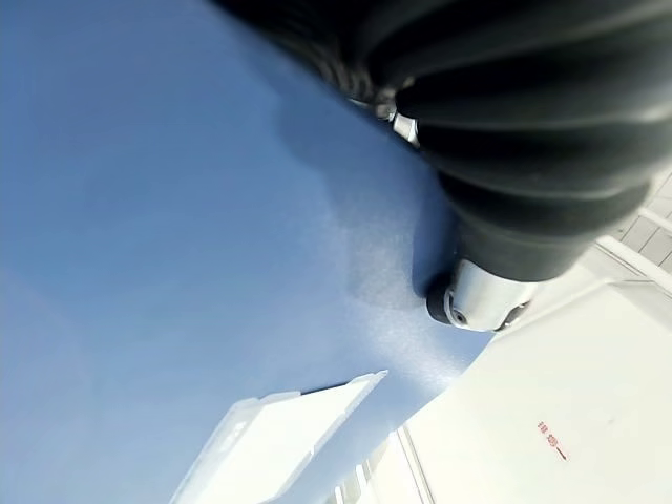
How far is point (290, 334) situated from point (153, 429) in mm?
60

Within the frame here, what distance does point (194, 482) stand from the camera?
14.6cm

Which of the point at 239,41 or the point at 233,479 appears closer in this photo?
the point at 239,41

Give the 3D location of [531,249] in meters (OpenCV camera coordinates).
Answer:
(0.048, -0.005, 0.084)

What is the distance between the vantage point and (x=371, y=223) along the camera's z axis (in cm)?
9.7

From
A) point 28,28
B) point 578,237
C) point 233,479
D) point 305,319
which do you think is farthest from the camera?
point 233,479

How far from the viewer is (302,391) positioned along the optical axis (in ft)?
0.464

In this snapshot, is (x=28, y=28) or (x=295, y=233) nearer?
(x=28, y=28)

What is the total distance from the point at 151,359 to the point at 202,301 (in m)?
0.025

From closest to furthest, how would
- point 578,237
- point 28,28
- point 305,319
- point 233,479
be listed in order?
point 28,28
point 578,237
point 305,319
point 233,479

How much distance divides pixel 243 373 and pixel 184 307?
37mm

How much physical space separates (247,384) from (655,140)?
0.129 metres

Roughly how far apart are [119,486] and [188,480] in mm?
27

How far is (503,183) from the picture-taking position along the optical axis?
0.225 ft

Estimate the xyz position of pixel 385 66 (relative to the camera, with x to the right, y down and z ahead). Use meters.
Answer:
(0.009, -0.043, 0.070)

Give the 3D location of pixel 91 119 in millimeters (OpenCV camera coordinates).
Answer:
(-47, -29, 63)

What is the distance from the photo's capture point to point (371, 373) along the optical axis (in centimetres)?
15.6

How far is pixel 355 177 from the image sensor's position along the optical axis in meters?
0.087

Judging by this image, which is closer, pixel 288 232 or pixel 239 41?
pixel 239 41

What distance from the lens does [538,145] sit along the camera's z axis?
0.061 meters

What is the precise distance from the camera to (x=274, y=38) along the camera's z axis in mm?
68

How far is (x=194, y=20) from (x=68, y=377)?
95 millimetres

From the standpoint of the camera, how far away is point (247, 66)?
0.066m
